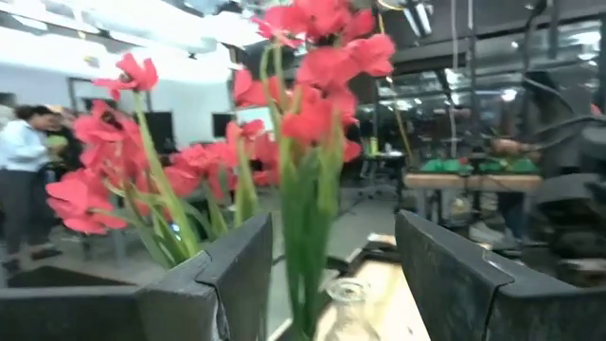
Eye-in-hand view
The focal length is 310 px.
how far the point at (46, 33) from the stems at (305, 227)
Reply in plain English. My estimate is 14.5 ft.
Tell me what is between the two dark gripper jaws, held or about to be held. Green stems of red flowers
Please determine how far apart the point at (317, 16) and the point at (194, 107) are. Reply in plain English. That's roughly 15.1 ft.
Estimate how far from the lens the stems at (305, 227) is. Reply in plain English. Approximately 0.6 ft.
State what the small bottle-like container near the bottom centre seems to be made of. It seems to be made of clear glass or clear plastic.
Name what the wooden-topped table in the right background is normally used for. Working on or holding items
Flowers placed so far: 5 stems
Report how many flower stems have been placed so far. 5 stems
